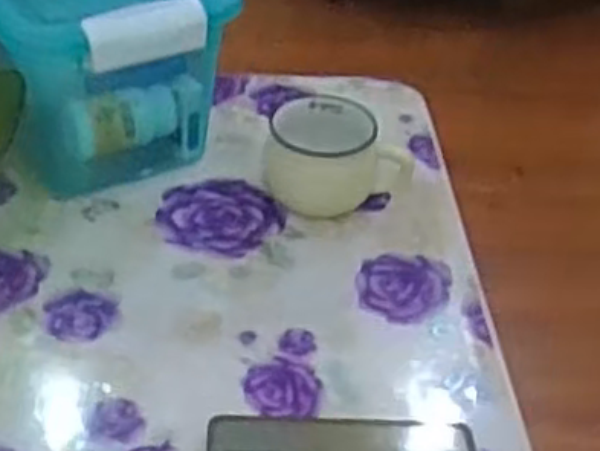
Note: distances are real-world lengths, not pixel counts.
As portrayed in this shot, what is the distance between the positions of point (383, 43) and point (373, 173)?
1.405 m

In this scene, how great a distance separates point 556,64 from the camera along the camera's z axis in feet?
7.037

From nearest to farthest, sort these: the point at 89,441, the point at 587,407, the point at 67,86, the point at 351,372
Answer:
the point at 89,441, the point at 351,372, the point at 67,86, the point at 587,407

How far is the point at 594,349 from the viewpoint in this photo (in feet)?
5.083

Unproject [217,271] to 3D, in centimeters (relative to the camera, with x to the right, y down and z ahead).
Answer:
(-6.1, 3.4, 77.1)

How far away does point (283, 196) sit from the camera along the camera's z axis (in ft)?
2.727

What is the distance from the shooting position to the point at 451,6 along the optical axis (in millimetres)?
2113

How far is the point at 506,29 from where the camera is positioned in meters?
2.113

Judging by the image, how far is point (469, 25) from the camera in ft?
6.847

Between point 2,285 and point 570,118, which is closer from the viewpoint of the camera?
point 2,285

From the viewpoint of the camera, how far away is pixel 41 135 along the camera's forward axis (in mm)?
798

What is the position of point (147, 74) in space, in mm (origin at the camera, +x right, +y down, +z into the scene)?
(-118, -117, 808)

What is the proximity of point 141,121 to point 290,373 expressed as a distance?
0.811 feet

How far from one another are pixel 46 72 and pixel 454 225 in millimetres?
338

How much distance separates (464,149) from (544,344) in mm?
452

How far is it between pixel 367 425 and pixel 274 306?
131 millimetres

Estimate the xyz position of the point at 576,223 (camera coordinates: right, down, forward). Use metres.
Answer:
(0.431, -0.002, 1.690)

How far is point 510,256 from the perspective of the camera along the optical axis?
168.4 centimetres

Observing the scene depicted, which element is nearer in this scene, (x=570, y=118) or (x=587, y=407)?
(x=587, y=407)

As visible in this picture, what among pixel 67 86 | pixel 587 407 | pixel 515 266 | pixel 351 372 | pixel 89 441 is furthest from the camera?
pixel 515 266

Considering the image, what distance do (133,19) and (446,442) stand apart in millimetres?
356

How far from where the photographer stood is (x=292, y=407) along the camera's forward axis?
0.669 meters

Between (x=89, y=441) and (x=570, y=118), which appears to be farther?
(x=570, y=118)
